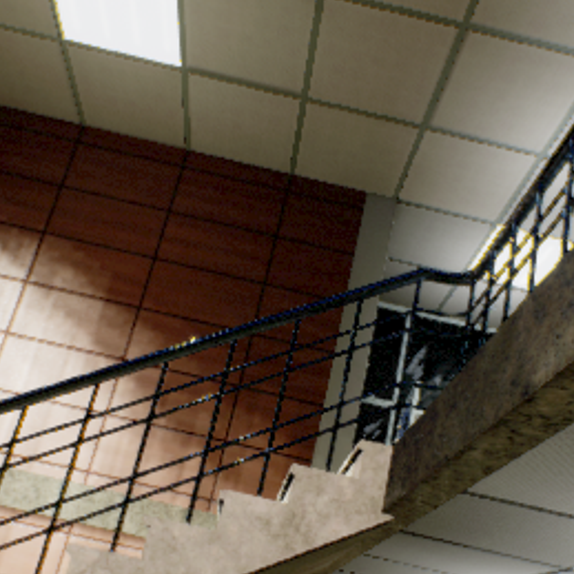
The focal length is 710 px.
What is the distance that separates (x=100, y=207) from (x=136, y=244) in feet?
1.65

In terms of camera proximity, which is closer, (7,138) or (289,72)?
(289,72)

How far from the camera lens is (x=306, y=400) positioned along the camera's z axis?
5.95 meters

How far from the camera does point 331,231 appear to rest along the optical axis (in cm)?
676

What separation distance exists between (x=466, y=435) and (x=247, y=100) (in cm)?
480

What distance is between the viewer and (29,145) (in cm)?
688

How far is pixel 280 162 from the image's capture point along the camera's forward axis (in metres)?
6.88

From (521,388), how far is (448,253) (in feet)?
19.8

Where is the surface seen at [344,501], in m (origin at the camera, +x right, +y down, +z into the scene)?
(0.24, 0.92, 2.90)

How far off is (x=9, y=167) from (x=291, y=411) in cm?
343

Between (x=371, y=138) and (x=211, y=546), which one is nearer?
(x=211, y=546)

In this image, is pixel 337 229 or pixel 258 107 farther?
pixel 337 229

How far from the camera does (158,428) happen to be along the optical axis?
5703 mm

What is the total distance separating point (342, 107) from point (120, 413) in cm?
309

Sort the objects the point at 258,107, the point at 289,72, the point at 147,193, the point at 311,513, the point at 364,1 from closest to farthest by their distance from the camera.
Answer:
the point at 311,513 → the point at 364,1 → the point at 289,72 → the point at 258,107 → the point at 147,193

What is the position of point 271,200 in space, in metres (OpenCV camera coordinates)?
(-0.15, -0.75, 6.85)

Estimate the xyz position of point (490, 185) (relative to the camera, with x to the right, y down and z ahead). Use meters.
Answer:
(1.80, -0.85, 6.53)

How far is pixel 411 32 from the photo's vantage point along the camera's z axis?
5.37 m

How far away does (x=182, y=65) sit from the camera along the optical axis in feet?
20.1

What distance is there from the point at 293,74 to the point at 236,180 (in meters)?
1.30

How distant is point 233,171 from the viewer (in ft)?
22.9

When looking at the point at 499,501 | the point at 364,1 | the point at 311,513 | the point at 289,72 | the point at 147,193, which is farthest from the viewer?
the point at 147,193

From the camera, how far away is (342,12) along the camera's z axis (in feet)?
17.6
